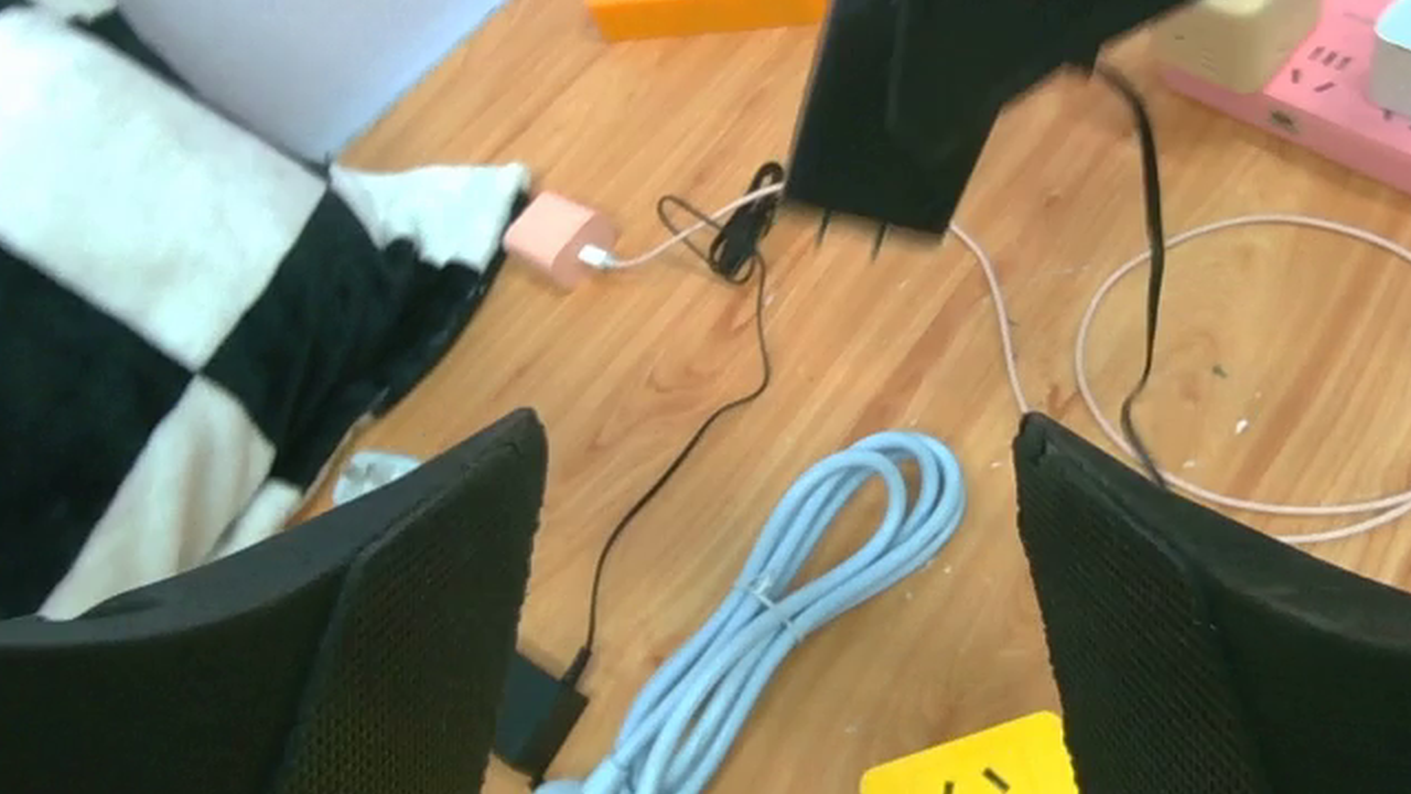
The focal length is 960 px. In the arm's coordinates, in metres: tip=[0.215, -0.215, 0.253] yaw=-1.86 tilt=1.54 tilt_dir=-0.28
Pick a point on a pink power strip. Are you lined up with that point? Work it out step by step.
Pink power strip: pixel (1315, 109)
Where the gripper would land if lowered straight down: (981, 771)
Error right in the picture: about 0.177 m
Error up in the picture: about 0.250 m
Picture right, in the arm's axes = (cos(yaw), sin(yaw)) = (cos(-1.86), sin(-1.86)) = (-0.285, -0.958)
Picture up, in the arm's axes = (-sin(yaw), cos(yaw)) = (0.958, -0.285)
Move = error right * picture right + error up * picture up = 0.177 * (-0.285, -0.958) + 0.250 * (0.958, -0.285) = (0.189, -0.241) m
Target = tip + move = (0.215, -0.215) + (0.189, -0.241) = (0.404, -0.456) m
Distance to move = sqrt(0.189^2 + (-0.241)^2) = 0.306 m
Lined up (within 0.02 m)? 0.306 >= 0.02, so no
